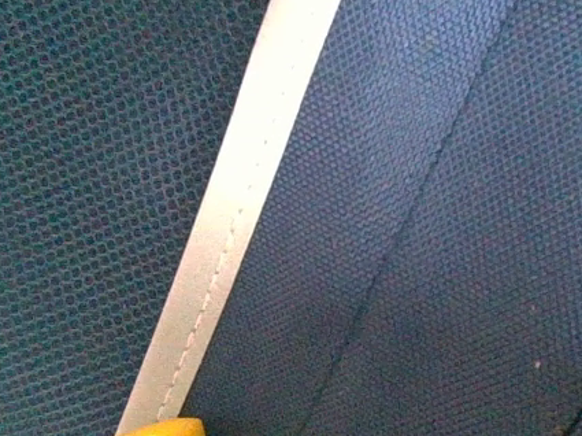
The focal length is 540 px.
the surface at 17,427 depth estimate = 0.107 m
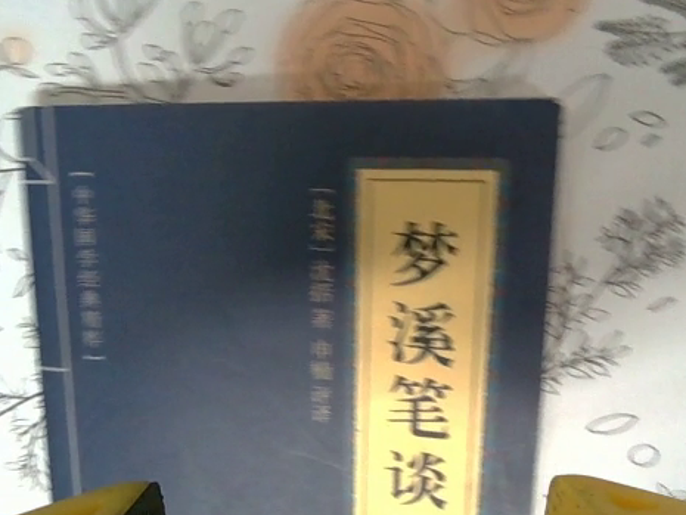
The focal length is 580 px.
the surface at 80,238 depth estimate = 0.145 m
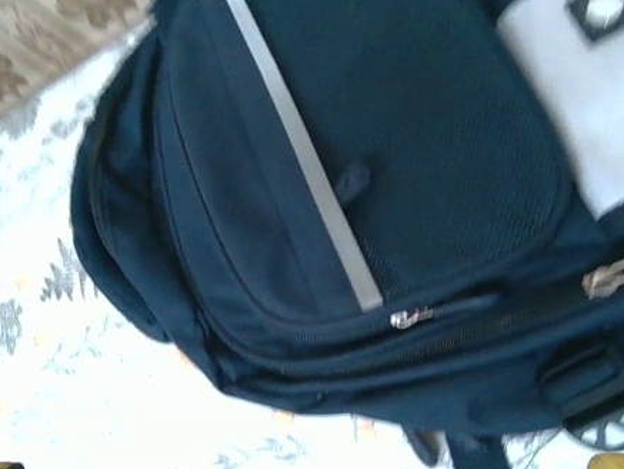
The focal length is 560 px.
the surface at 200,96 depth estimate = 0.312 m
